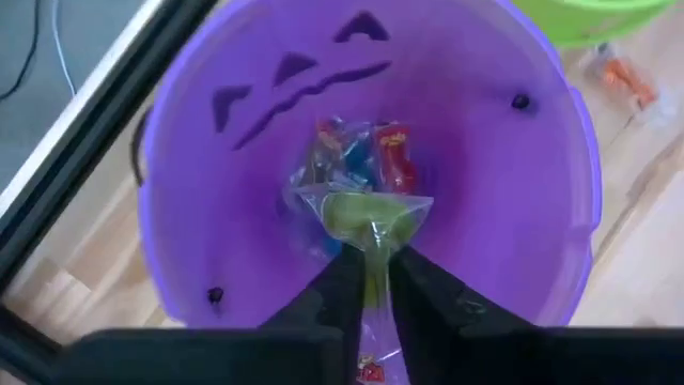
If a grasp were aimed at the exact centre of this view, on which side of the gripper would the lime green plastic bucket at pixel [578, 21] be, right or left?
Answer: right
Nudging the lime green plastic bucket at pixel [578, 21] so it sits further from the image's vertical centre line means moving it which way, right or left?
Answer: right
